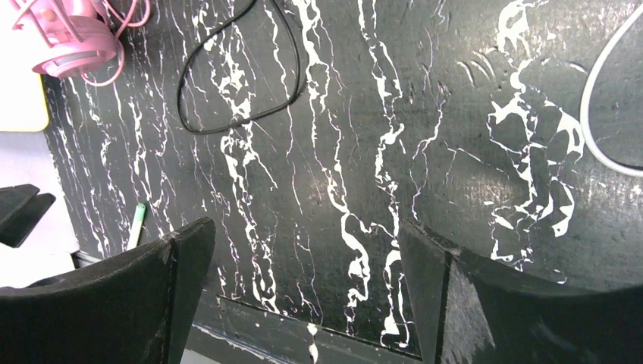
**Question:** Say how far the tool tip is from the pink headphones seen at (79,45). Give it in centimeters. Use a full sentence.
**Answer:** The pink headphones seen at (79,45) lies roughly 39.1 cm from the fingertips.

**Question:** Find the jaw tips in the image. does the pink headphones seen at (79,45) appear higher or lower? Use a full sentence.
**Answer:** In the image, the pink headphones seen at (79,45) appears higher than the jaw tips.

